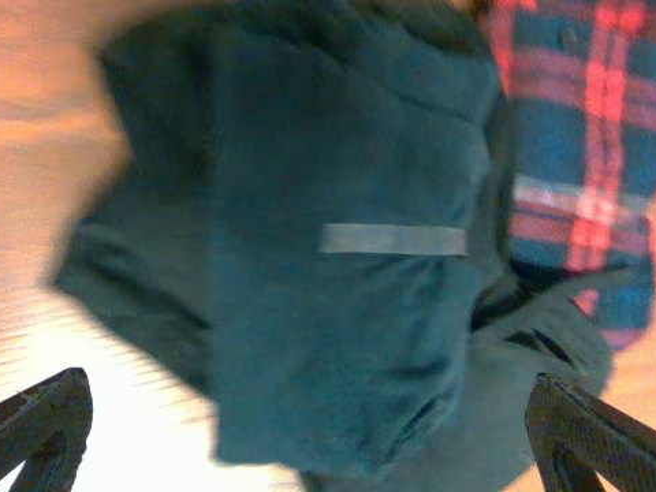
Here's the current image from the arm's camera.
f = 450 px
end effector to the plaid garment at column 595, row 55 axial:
22.2 cm.
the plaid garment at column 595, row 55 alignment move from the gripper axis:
Right by 17.4 cm; up by 6.5 cm.
